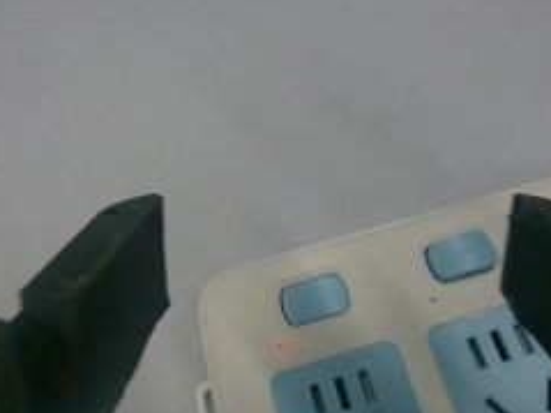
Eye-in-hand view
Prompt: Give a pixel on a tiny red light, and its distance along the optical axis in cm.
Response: x=280, y=344, 13 centimeters

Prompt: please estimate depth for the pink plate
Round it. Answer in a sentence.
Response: The camera can't see the pink plate from here.

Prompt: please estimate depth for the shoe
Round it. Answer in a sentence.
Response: I can't answer that: there isn't a shoe in the photo.

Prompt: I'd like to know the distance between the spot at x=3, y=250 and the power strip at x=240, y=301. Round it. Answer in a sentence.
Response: A string stretched from the spot at x=3, y=250 to the power strip at x=240, y=301 would measure 10 centimeters.

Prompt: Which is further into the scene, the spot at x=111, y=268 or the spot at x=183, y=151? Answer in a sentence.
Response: Measured from the camera, the farther of the spot at x=111, y=268 and the spot at x=183, y=151 is the spot at x=183, y=151.

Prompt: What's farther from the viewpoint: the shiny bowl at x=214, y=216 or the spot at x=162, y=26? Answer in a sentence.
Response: I can't tell, because I don't see any shiny bowl.

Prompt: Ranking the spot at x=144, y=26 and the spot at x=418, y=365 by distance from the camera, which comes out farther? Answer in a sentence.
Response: Between the spot at x=144, y=26 and the spot at x=418, y=365, the one lying at greater depth is the spot at x=144, y=26.

